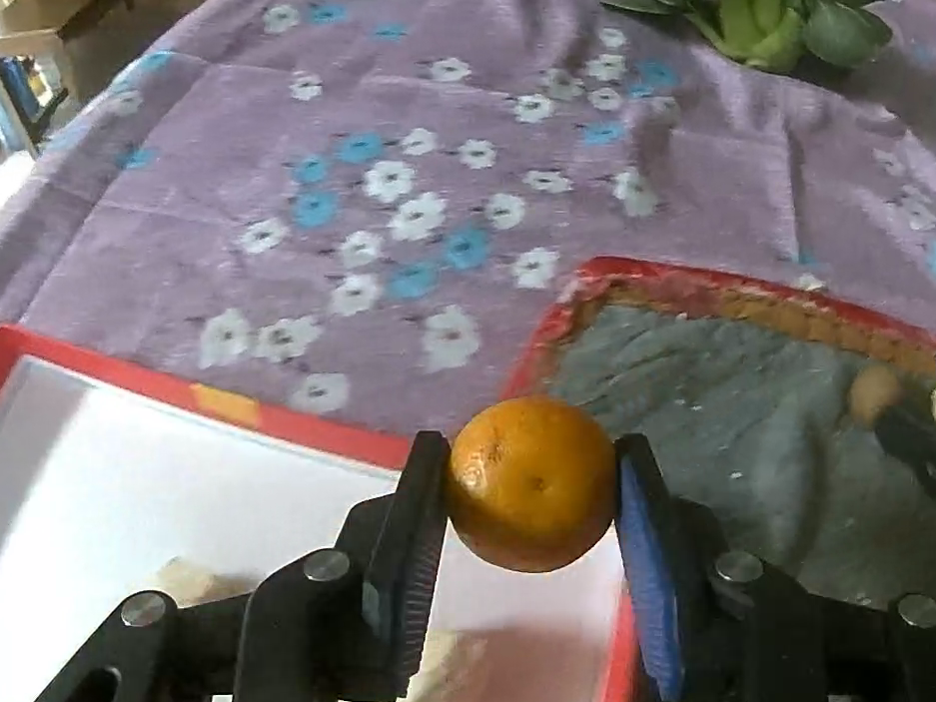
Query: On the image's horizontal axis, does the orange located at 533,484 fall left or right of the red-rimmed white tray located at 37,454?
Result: Right.
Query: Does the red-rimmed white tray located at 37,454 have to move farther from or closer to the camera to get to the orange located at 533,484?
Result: Closer.
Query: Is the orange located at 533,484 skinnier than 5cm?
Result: Yes.
